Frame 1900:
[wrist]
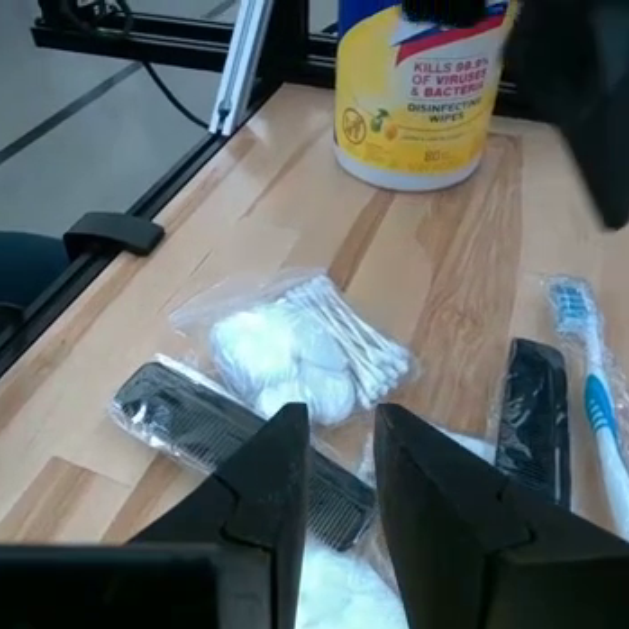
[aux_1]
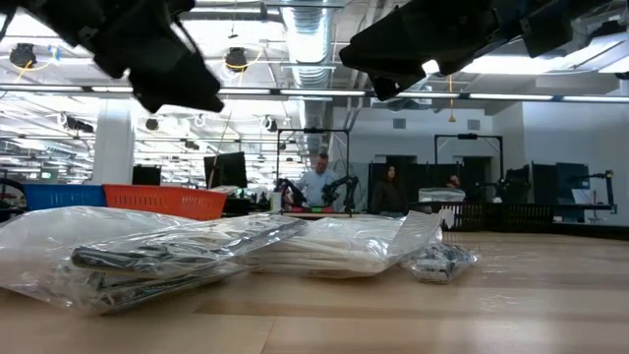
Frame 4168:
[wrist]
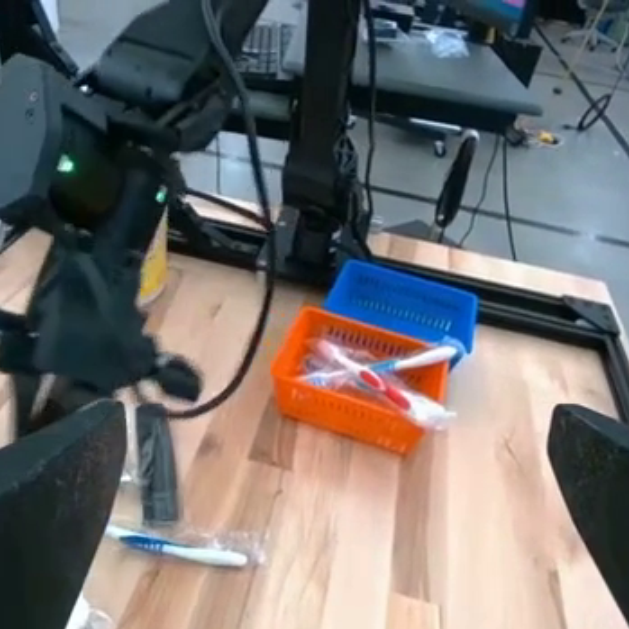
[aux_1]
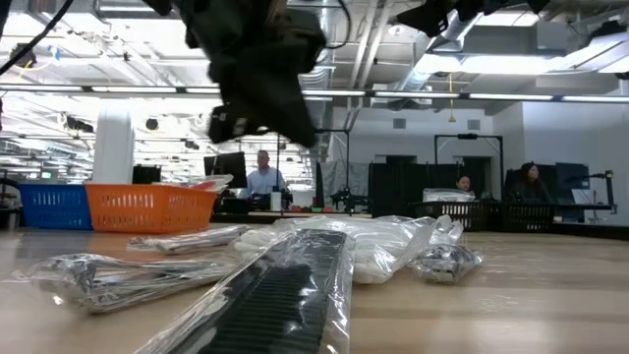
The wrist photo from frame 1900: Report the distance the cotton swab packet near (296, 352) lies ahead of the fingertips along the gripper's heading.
around 15.5 cm
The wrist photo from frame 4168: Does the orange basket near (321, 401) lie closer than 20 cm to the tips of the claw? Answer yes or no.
no
